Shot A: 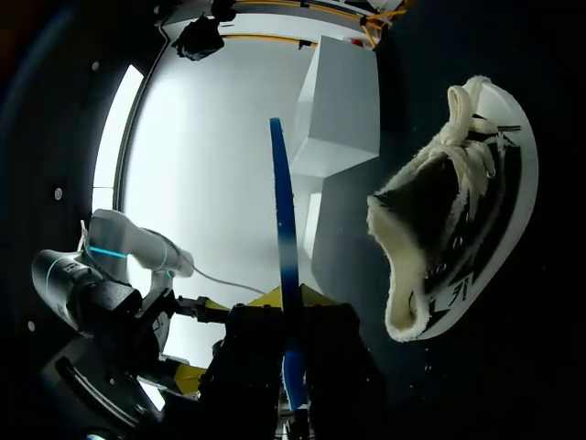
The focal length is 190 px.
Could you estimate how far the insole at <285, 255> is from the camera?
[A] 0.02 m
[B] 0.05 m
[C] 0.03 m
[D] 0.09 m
D
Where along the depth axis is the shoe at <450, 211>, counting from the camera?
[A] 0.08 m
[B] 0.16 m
A
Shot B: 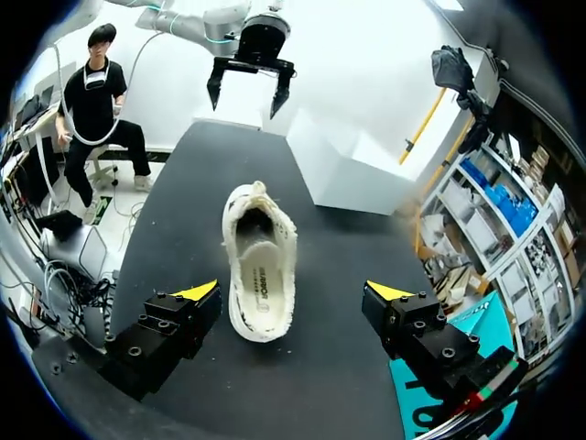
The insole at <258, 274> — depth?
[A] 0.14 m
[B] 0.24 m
B
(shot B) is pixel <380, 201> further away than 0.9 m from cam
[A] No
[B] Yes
A
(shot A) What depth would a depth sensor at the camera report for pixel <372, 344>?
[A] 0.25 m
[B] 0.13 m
A
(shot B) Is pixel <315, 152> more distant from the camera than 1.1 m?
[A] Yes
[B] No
B
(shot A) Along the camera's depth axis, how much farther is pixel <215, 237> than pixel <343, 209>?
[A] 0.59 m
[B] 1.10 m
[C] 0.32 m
B
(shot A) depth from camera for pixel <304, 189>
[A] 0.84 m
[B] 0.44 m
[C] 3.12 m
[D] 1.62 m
D
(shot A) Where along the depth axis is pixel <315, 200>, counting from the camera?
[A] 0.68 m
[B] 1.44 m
B
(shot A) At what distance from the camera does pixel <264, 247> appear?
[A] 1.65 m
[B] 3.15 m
A
